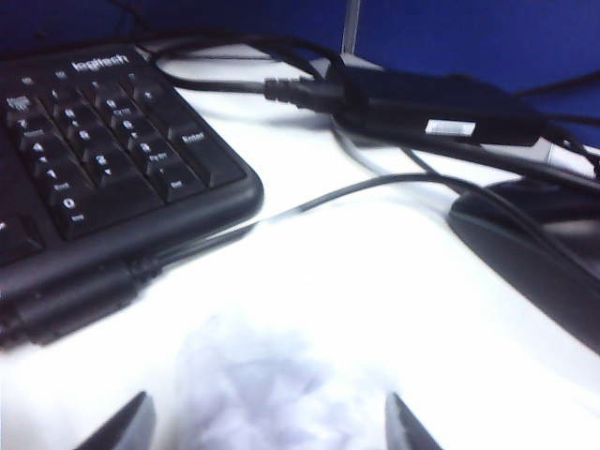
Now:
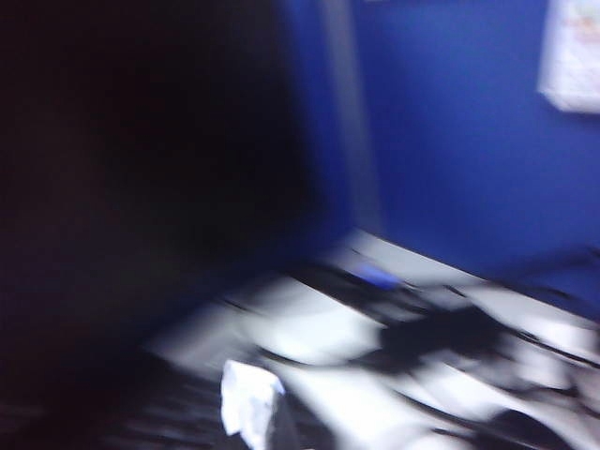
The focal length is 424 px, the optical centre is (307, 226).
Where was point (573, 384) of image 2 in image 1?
out of view
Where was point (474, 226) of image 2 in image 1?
[488, 30]
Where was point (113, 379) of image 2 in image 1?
out of view
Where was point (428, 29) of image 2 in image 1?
out of view
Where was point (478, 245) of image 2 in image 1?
[483, 61]
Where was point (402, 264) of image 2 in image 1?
hidden
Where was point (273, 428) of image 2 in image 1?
on the gripper
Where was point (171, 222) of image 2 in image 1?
out of view
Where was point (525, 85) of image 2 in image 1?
out of view
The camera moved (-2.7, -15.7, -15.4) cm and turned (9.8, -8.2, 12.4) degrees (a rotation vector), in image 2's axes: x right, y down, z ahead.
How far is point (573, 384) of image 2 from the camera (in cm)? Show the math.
Same point in image 1: out of view, so can't triangulate
Depth by eye: about 38.6 cm
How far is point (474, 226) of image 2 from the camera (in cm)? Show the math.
Same point in image 1: (488, 30)
Lens distortion: small
With the camera's turn undone = (488, 30) rotated by (-9.8, 8.2, -12.4) degrees = (508, 63)
Shift in y = 63 - 226 = -163 px
Pixels from centre = 63 - 226 = -163 px
Depth = (focal length * move down - pixels from centre * move ahead) / shift = (424 * (-15.7) - (-163) * (-15.4)) / (-163) = (-6656.8 - 2510.2) / (-163) = -9167 / (-163) = 56.2 cm
